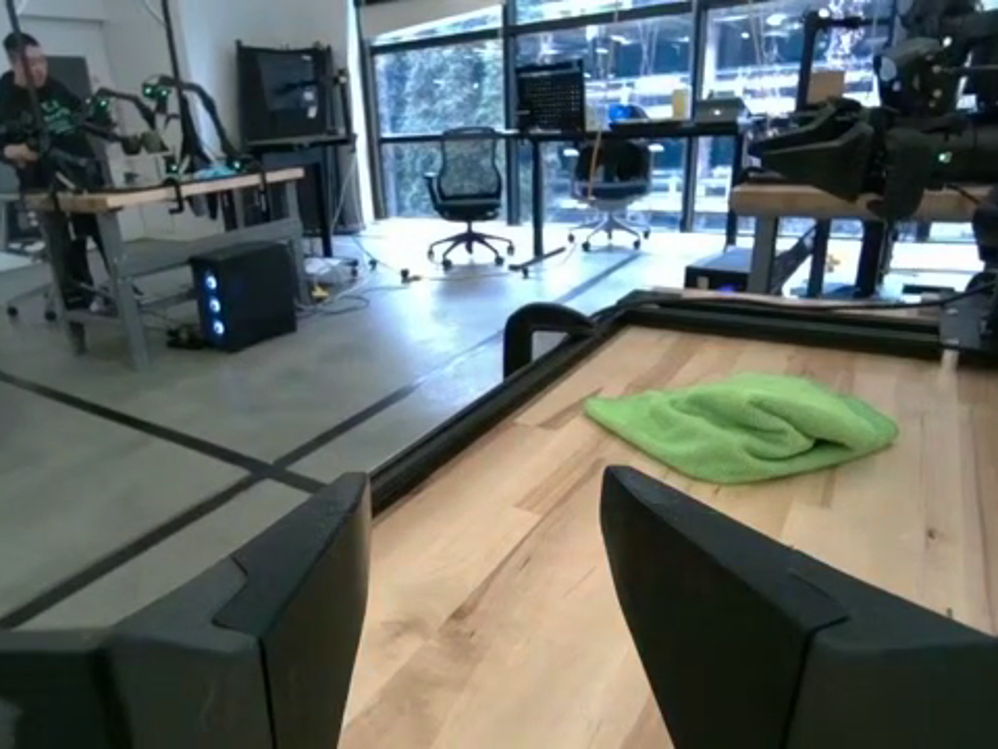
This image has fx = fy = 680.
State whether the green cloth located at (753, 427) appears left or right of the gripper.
right

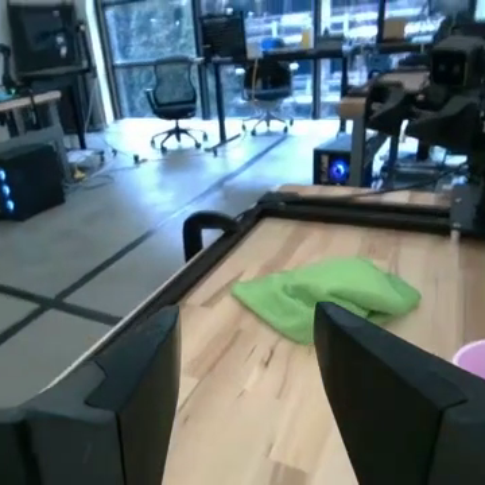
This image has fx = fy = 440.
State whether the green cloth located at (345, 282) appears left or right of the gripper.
right

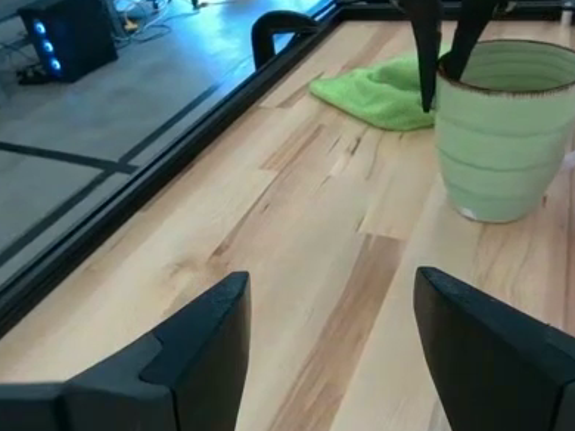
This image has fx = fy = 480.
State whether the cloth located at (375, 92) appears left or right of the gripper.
right

